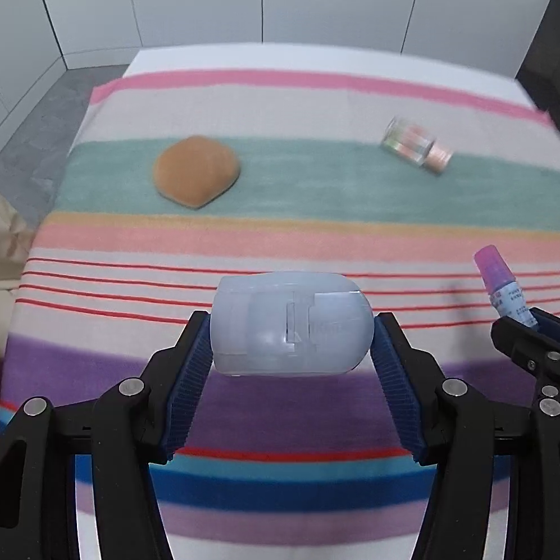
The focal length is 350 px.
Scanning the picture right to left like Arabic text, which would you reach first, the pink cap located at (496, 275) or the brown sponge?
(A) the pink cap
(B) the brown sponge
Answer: (A) the pink cap
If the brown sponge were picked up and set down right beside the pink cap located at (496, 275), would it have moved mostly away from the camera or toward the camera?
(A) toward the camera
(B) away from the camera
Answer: (A) toward the camera
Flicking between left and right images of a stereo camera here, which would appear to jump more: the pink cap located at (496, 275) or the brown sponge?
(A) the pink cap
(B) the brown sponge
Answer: (A) the pink cap
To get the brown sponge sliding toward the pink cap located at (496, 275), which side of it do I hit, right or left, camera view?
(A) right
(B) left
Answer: (B) left
